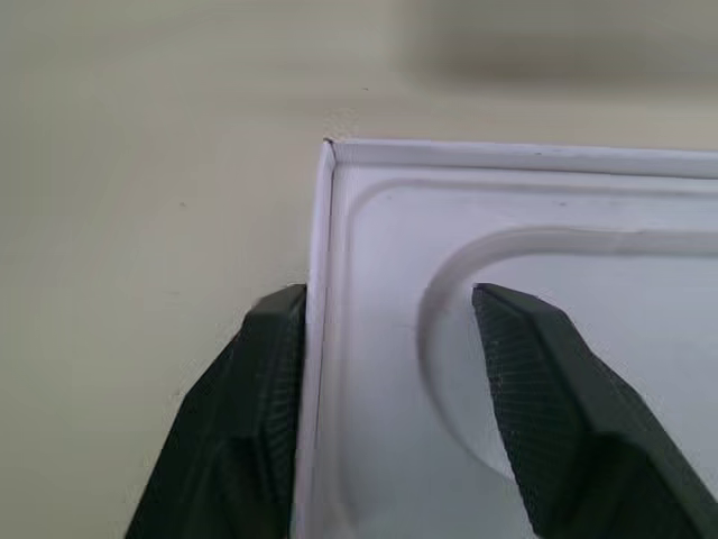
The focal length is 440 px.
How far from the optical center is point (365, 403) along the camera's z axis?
0.093m

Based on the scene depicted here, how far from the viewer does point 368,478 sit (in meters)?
0.087

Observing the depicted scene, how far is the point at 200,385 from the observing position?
0.069 metres

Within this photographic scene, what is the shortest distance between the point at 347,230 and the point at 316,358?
33 mm

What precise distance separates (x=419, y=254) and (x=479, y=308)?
20 millimetres

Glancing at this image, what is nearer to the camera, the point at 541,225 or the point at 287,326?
the point at 287,326

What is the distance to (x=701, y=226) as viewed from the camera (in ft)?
0.363

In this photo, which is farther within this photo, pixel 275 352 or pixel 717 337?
pixel 717 337

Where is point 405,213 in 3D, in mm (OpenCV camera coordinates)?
(13, -14, 110)

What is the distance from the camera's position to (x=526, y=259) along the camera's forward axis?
0.362ft

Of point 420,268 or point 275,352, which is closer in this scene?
point 275,352

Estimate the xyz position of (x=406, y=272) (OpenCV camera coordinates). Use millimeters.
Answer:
(13, 1, 105)

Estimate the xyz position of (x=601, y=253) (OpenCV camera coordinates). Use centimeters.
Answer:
(6.3, -0.4, 11.1)

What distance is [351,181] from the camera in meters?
0.112

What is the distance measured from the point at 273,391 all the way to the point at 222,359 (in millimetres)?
11

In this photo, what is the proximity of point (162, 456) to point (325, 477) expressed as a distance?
3.6 cm

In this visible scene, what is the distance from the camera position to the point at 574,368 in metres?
0.064

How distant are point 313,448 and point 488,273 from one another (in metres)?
0.057

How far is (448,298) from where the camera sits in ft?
0.343

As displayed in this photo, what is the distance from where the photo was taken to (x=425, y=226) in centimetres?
10.9
